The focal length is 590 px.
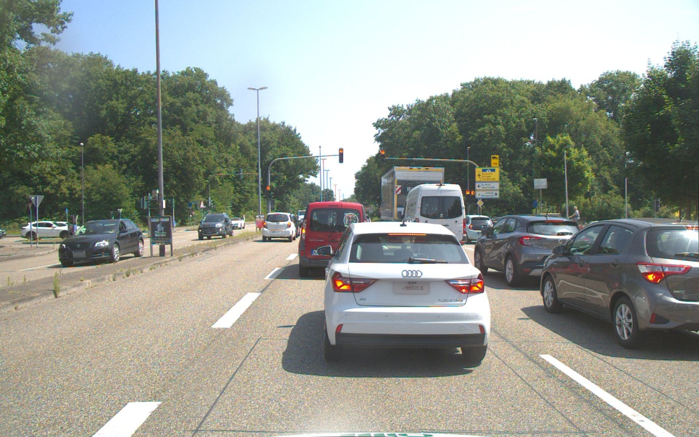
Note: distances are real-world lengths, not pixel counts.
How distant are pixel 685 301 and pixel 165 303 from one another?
766 centimetres

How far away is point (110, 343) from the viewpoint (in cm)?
681

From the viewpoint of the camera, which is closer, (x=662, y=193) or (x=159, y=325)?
(x=159, y=325)

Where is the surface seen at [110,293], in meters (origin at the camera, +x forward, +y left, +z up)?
(10.97, 4.56, -1.39)

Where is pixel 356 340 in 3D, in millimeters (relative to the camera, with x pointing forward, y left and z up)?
(5639, -18, -1150)

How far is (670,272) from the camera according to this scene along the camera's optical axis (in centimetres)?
656

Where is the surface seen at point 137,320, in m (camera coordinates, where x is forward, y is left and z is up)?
(8.28, 3.08, -1.41)

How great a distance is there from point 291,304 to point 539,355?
15.1 feet

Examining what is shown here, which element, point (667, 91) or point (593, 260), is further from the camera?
point (667, 91)

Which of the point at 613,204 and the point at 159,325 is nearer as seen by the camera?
the point at 159,325

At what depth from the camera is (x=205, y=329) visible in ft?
25.5

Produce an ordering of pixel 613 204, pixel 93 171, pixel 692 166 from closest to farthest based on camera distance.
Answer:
pixel 692 166, pixel 93 171, pixel 613 204

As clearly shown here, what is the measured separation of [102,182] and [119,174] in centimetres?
234

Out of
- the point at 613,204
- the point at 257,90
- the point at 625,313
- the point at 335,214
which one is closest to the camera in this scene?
the point at 625,313

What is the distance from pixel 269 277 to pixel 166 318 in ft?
17.9

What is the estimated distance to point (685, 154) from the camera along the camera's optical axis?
22.2 metres

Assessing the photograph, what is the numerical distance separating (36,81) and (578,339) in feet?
118

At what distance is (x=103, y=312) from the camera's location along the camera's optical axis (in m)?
8.92

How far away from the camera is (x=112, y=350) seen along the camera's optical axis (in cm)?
650

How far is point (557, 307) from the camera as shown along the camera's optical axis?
9413mm

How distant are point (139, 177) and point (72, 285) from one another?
240ft

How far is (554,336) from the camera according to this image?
751 cm

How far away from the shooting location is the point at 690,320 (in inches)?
256
